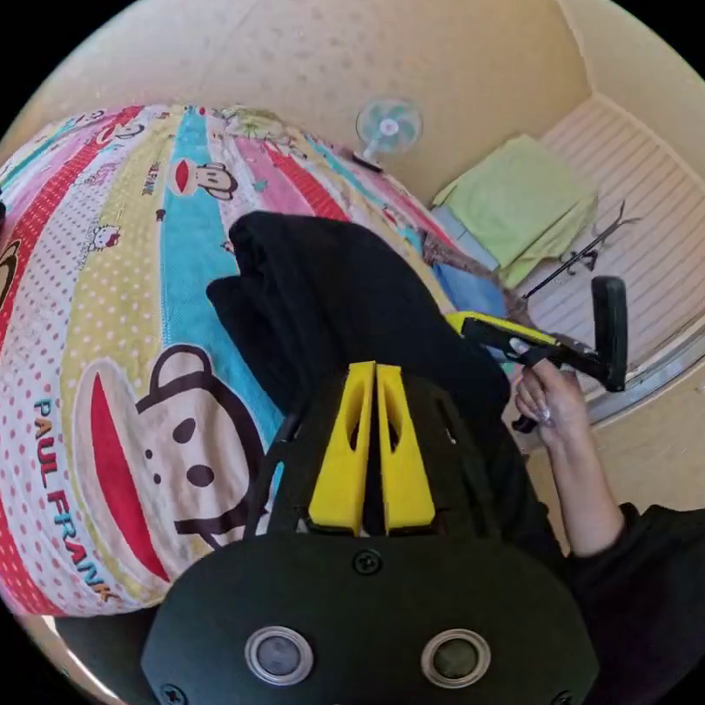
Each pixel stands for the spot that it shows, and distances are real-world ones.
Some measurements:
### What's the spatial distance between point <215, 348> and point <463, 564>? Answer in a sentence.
That's roughly 27.8cm.

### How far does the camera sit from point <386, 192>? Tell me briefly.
Close to 107.7cm.

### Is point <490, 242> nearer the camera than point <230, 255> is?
no

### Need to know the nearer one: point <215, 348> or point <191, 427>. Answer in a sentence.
Point <191, 427> is the nearer one.

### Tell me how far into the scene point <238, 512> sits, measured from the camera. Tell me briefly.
16.7cm.

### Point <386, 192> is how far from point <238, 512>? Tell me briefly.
Straight line: 132.0cm.

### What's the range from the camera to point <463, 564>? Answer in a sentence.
It's 3.9cm away.

